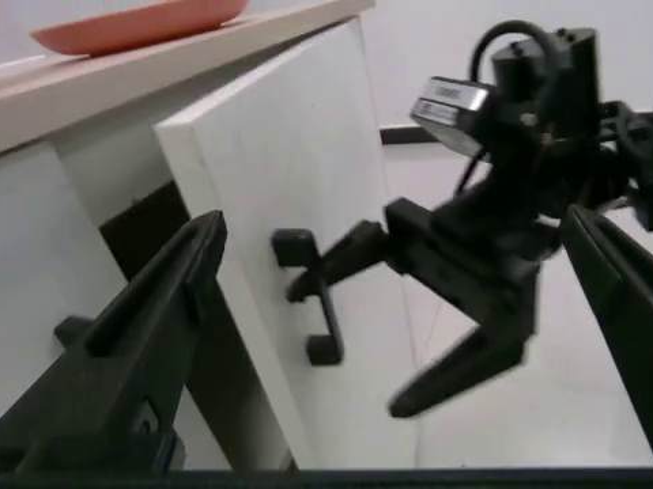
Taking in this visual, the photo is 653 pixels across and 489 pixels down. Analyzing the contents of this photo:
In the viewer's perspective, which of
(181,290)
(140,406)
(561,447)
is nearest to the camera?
(140,406)

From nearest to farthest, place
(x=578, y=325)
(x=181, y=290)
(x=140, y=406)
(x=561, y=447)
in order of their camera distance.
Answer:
(x=140, y=406) < (x=181, y=290) < (x=561, y=447) < (x=578, y=325)

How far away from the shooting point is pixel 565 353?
3.091 ft

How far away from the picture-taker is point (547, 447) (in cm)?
78.4

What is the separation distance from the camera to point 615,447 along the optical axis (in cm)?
75.1

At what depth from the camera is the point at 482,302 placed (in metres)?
0.250

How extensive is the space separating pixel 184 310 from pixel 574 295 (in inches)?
46.43

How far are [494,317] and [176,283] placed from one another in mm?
192

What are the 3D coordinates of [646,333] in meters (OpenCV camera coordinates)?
(0.066, 0.018, 0.086)

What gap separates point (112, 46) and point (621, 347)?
0.287m

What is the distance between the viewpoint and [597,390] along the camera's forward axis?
85.0 centimetres

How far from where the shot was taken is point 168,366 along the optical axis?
9.4 cm

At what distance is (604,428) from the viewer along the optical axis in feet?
2.573

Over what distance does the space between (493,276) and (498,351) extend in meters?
0.041

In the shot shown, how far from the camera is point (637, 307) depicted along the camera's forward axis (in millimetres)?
90

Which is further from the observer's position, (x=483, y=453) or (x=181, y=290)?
(x=483, y=453)

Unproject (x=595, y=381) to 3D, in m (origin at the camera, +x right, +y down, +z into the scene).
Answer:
(0.553, 0.281, 0.868)

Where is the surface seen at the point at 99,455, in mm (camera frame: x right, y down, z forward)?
(-34, 32, 70)

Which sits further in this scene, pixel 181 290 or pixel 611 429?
pixel 611 429

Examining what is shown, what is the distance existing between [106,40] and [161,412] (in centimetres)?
24.0

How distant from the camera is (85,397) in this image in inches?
2.95

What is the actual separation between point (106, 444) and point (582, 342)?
1092mm
